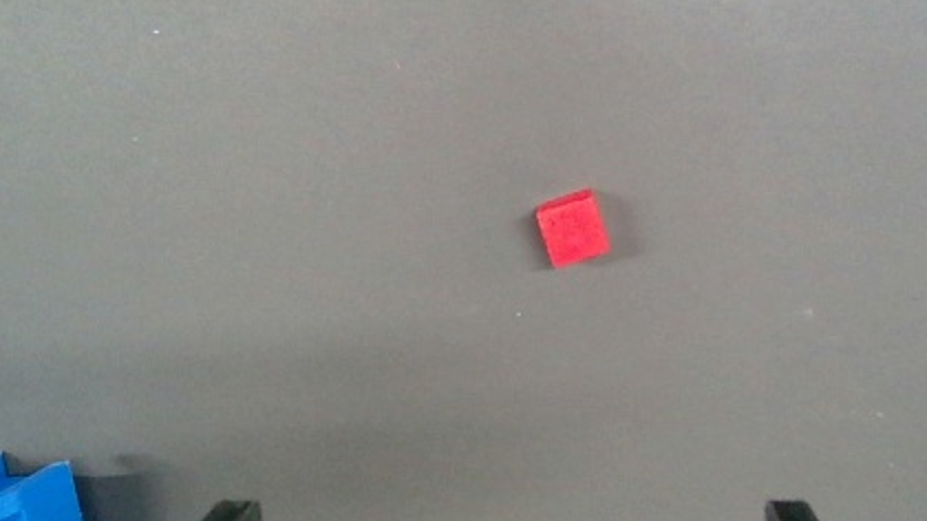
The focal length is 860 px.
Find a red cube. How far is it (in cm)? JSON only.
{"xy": [570, 221], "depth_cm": 53.6}
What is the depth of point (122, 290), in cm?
56.8
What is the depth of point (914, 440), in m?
0.57
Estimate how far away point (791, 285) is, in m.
0.56
